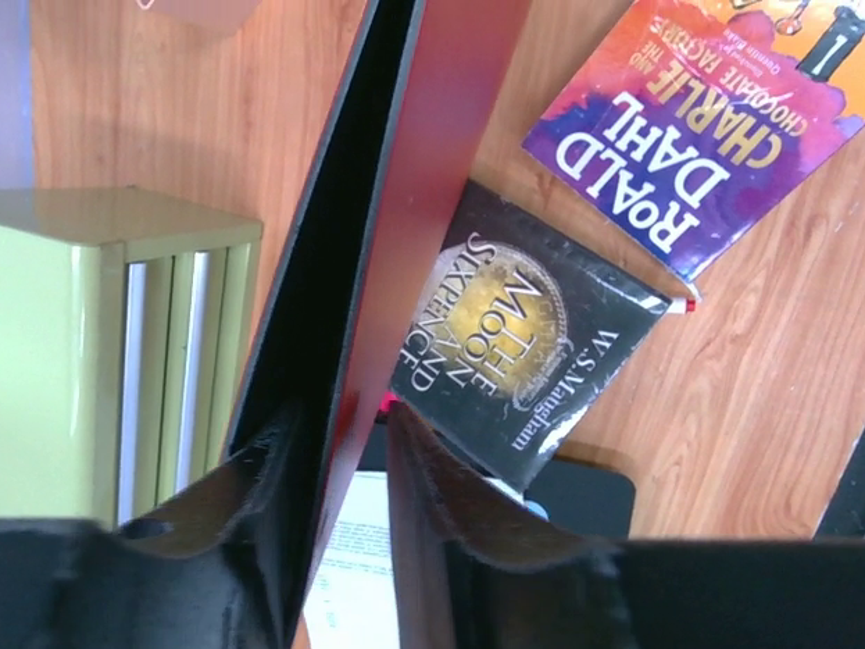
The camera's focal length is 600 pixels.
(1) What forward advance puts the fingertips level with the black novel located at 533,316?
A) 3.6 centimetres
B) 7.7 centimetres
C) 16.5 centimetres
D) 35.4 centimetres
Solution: C
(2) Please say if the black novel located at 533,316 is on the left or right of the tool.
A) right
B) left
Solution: A
